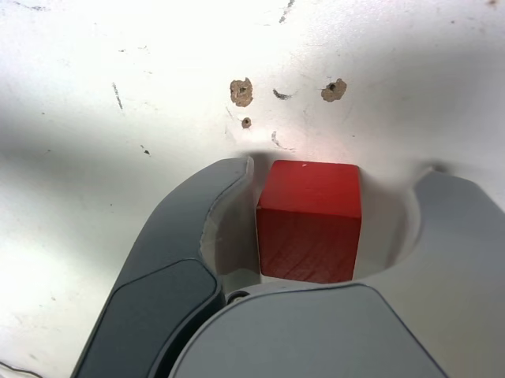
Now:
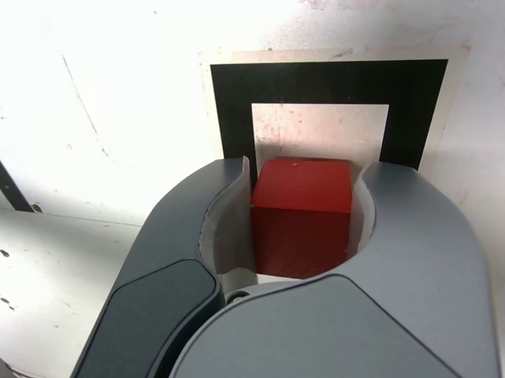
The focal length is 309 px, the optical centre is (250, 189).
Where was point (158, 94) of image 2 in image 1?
out of view
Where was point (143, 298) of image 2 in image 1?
on the gripper
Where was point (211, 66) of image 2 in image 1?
out of view
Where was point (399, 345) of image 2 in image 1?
on the gripper
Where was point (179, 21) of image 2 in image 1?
out of view
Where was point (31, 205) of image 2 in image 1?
out of view
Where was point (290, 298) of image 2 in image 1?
on the gripper
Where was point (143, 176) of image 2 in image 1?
out of view
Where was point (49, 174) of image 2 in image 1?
out of view
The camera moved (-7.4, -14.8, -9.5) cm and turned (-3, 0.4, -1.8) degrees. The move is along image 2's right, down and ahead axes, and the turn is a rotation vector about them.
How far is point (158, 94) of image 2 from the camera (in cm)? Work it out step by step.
Same point in image 1: out of view, so can't triangulate
Depth by eye ≈ 15.6 cm
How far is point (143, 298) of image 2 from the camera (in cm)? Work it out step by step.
Same point in image 1: it moves with the camera, so can't triangulate
Depth by eye ≈ 6.8 cm
